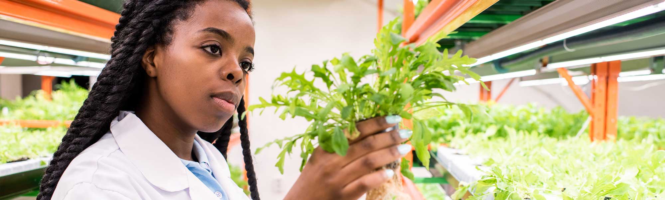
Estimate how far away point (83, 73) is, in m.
3.344
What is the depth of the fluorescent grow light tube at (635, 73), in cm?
300.7
